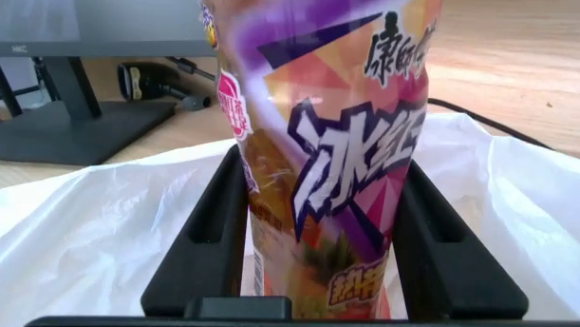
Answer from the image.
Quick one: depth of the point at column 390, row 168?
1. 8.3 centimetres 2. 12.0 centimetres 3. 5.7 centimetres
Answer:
1
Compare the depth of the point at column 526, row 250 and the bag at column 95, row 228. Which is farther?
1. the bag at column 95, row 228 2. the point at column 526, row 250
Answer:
1
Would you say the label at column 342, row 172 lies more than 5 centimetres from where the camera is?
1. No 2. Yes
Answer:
2
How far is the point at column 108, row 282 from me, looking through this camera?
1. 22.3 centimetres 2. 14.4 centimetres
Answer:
2
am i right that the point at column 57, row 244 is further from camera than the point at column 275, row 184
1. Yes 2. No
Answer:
1
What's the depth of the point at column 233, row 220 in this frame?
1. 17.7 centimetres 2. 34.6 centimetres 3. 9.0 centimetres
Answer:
3
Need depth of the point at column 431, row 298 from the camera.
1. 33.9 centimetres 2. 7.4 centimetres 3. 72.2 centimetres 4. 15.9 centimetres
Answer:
2
